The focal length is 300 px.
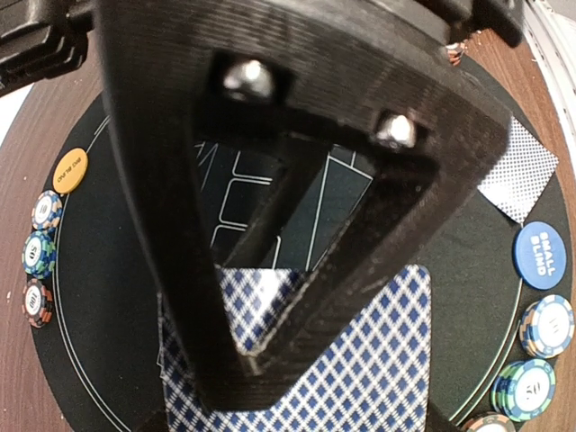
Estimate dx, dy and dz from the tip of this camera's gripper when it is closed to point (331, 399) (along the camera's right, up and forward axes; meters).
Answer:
(0.006, 0.016, -0.036)

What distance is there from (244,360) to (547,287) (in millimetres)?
209

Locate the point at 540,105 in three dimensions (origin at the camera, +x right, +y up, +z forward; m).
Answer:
(0.229, 0.112, 0.205)

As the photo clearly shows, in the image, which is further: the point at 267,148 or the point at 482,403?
the point at 482,403

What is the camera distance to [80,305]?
19.7 cm

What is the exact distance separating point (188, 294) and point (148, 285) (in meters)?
0.18

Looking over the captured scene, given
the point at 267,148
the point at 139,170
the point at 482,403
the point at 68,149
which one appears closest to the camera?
the point at 139,170

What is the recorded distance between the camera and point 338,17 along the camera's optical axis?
26mm

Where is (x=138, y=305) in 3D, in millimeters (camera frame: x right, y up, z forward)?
(-113, -57, 191)

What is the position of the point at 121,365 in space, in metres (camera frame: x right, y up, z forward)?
(-0.127, -0.102, 0.179)

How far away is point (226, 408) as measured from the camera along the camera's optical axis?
5.5 cm

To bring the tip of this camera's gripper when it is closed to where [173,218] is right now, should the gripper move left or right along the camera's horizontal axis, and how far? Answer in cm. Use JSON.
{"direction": "left", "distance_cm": 1.6}

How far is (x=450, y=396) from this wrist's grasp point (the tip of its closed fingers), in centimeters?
12.1

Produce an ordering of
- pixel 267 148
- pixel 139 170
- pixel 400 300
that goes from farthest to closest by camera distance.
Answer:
1. pixel 267 148
2. pixel 400 300
3. pixel 139 170

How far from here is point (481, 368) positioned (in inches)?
5.95

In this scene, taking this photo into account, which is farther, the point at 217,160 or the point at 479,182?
the point at 217,160

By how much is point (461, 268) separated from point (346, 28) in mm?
183

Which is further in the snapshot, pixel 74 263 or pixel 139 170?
pixel 74 263

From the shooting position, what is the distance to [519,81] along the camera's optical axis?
0.708ft

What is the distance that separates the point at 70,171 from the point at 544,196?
16.35 inches

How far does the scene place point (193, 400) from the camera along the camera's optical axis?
0.178ft

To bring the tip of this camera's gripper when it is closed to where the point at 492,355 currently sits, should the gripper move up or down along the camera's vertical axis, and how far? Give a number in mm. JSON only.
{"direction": "down", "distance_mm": 30}

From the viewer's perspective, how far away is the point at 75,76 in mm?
304

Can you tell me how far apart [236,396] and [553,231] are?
23.0cm

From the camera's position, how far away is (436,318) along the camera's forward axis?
0.17 m

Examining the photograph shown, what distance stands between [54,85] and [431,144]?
0.49m

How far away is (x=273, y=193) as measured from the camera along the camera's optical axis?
0.11m
